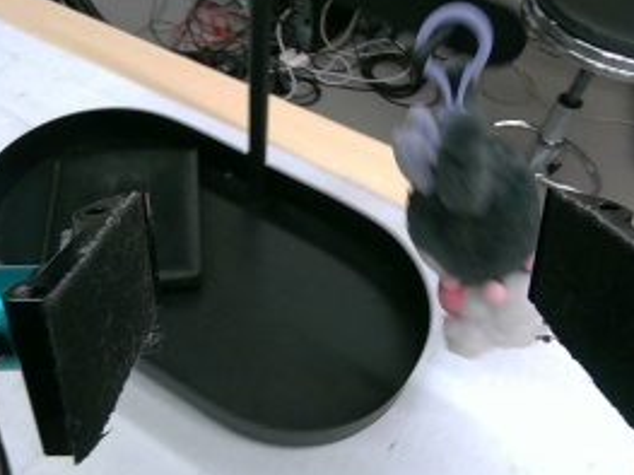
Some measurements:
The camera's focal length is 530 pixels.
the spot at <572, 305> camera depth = 0.100 m
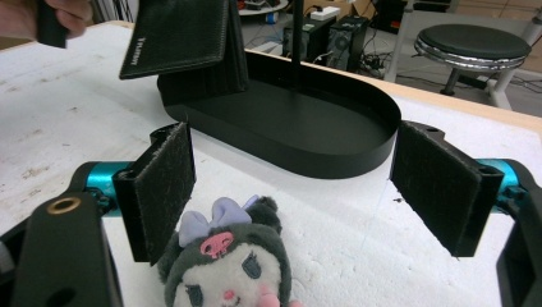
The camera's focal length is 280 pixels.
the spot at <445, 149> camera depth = 0.081 m
